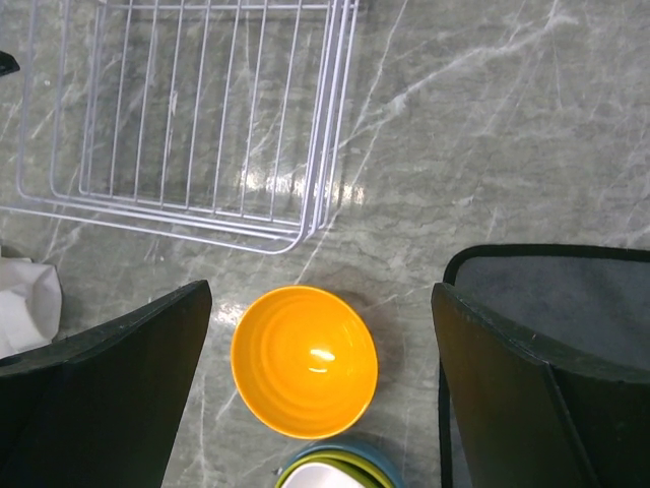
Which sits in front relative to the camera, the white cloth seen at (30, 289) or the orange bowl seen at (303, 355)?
The orange bowl
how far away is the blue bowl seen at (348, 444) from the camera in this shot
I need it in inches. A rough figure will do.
13in
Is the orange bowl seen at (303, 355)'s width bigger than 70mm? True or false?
True
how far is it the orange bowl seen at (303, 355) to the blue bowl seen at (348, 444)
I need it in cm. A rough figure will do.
8cm
